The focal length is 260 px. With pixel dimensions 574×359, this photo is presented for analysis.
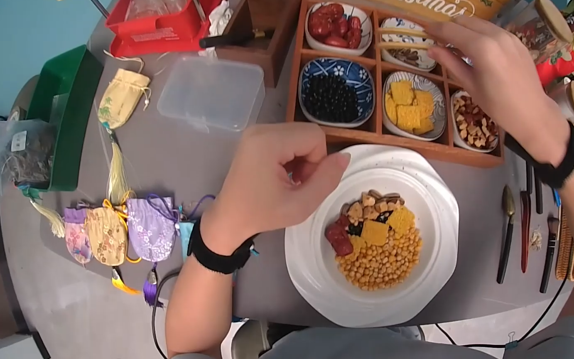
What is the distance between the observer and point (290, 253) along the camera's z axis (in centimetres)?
27.2

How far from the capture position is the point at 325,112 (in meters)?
0.305

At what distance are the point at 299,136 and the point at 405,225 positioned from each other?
0.202 meters

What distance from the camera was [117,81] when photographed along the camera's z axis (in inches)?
12.70

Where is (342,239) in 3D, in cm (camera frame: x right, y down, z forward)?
(6.1, 6.7, 27.3)

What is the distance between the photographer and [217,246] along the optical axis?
21.0 centimetres

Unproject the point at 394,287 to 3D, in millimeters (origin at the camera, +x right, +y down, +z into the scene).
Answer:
(131, 133, 274)

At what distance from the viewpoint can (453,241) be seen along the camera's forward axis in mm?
266

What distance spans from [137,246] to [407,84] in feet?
1.414

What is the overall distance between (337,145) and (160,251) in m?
0.267

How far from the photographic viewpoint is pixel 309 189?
0.598ft

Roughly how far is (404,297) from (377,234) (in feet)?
0.288

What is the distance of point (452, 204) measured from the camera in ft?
0.889

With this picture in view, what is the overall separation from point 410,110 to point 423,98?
0.031 meters

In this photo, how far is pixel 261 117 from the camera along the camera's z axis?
337mm

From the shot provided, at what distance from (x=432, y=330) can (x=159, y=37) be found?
152.3cm

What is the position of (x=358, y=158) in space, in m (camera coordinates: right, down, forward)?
(0.081, -0.025, 0.284)

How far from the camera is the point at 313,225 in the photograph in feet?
0.895
